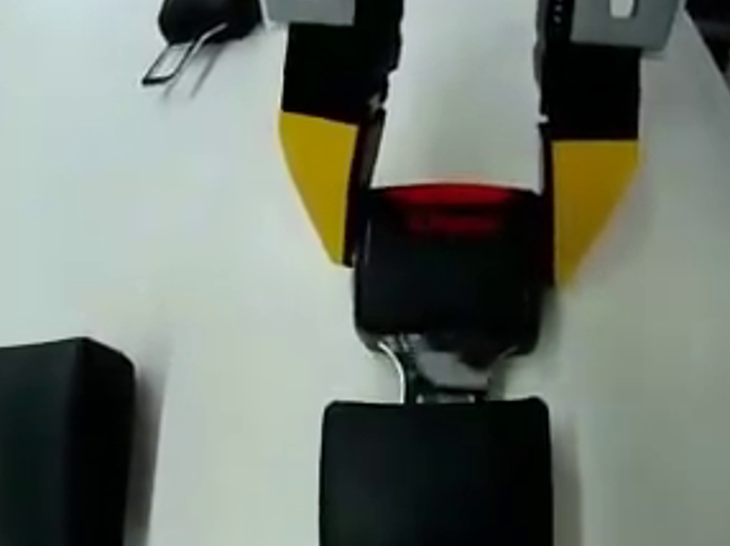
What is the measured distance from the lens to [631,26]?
99mm

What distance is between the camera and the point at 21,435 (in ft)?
0.42

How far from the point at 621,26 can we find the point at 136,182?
18.2 cm

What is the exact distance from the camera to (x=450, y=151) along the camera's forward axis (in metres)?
0.18

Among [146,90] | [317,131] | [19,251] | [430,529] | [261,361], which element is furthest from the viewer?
[146,90]

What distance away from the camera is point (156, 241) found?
0.615ft

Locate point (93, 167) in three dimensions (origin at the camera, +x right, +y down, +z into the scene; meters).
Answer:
(-0.122, -0.049, 0.218)

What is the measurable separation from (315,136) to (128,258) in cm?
9.8

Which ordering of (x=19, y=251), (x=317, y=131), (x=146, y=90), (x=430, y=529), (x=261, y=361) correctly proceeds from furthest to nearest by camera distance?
1. (x=146, y=90)
2. (x=19, y=251)
3. (x=261, y=361)
4. (x=317, y=131)
5. (x=430, y=529)

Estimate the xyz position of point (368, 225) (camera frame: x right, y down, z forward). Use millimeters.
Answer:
(1, -12, 143)

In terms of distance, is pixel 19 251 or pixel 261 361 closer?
pixel 261 361

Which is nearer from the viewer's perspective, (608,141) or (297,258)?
(608,141)

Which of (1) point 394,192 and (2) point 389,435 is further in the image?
(1) point 394,192

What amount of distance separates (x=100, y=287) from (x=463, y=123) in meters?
0.14

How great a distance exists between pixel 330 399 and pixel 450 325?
0.134ft

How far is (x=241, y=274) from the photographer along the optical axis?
0.566 ft

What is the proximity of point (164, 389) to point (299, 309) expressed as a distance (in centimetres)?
5.0

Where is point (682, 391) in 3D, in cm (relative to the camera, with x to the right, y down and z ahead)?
(8.7, 3.2, 12.7)

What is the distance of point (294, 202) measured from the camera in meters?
0.18

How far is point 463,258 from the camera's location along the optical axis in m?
0.14

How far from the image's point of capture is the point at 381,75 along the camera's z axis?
12.5cm

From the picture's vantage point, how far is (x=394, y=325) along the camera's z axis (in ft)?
0.44

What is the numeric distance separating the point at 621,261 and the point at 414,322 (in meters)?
0.07
